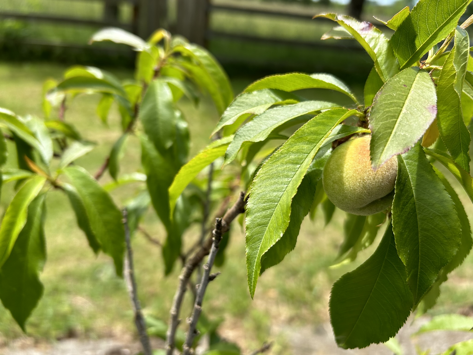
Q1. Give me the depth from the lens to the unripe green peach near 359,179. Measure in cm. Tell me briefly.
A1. 38.9 centimeters, roughly.

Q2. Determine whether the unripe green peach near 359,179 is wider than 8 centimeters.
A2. No

